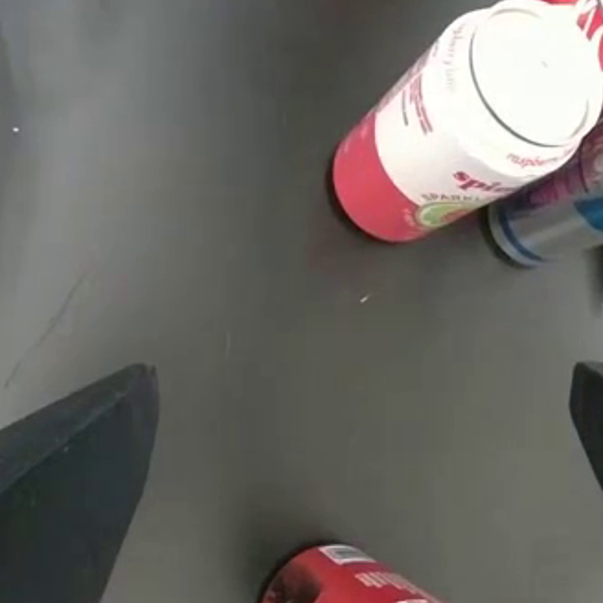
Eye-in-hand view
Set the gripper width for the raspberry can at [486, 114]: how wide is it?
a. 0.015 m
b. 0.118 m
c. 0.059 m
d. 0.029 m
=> c
